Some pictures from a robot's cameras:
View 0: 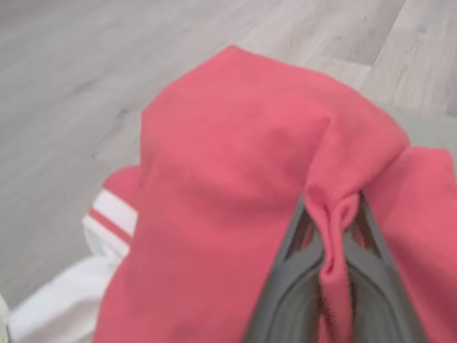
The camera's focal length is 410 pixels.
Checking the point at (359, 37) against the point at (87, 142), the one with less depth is the point at (87, 142).
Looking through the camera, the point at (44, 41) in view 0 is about 1.36 meters away.
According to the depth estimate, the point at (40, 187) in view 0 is 0.86 meters from the camera.
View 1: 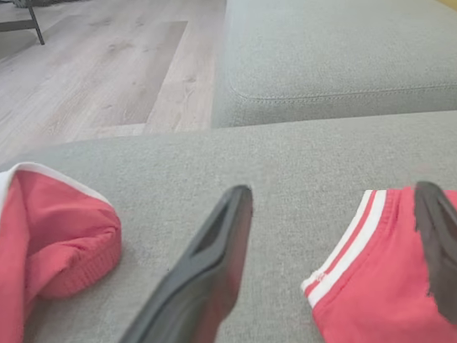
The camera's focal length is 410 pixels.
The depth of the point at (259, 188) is 0.33 meters.
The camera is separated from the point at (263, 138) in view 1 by 0.41 meters.
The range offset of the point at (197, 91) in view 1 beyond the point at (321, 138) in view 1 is 1.11 meters.
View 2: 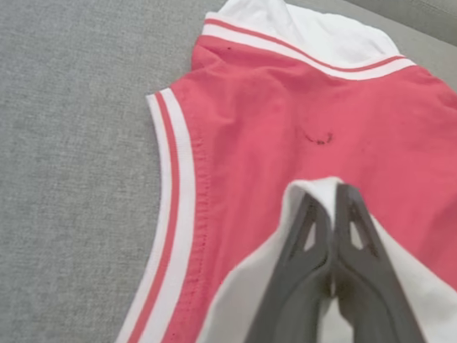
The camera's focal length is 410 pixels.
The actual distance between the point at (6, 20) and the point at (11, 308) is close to 0.14 meters.
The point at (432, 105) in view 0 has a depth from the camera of 0.95 meters.
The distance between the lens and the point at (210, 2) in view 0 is 1.53 meters.
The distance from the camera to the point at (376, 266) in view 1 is 0.21 meters.
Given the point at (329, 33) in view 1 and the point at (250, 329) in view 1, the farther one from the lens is the point at (329, 33) in view 1.
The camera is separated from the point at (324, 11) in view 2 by 0.34 meters.
